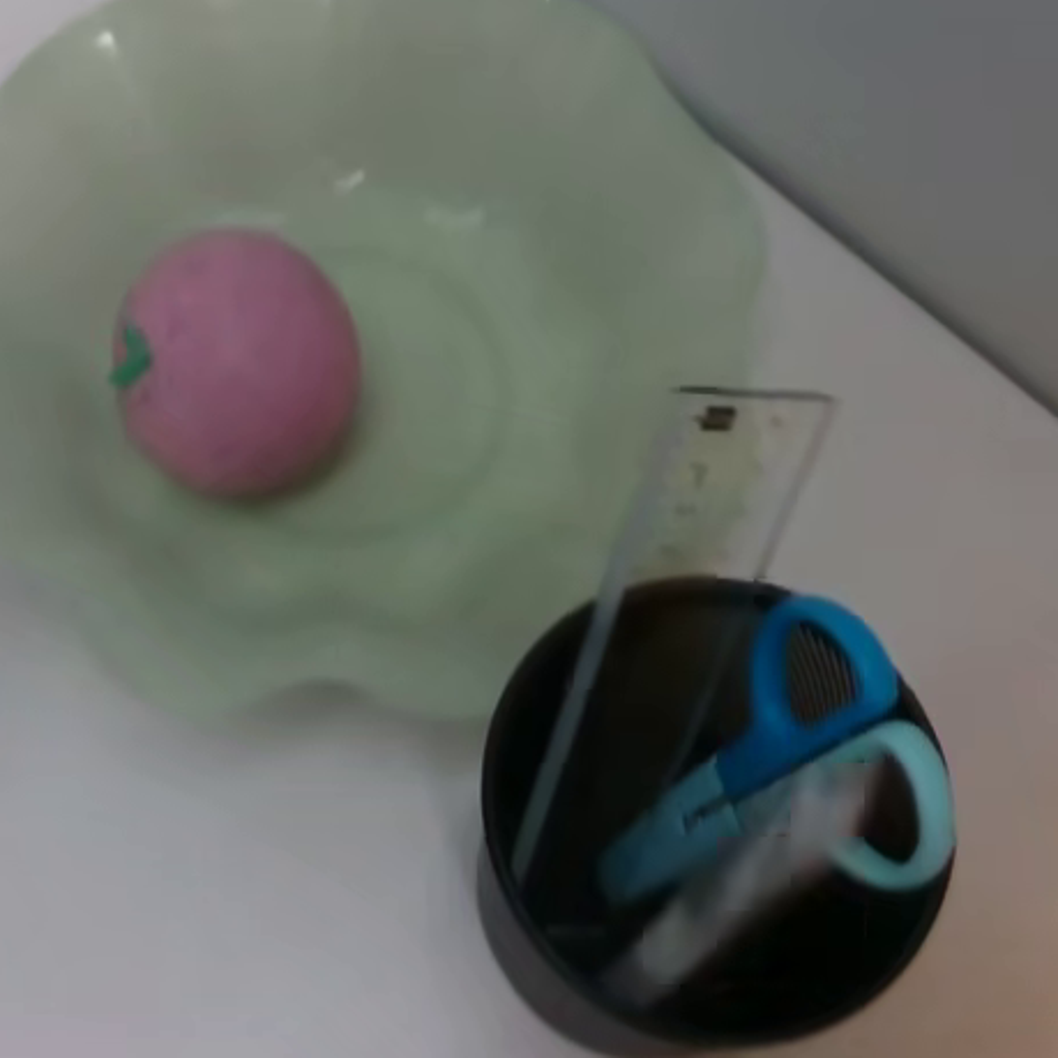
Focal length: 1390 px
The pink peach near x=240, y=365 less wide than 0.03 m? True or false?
False.
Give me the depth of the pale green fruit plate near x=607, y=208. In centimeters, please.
The depth is 38.2 cm.
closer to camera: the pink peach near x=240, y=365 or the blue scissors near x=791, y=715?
The blue scissors is closer to the camera.
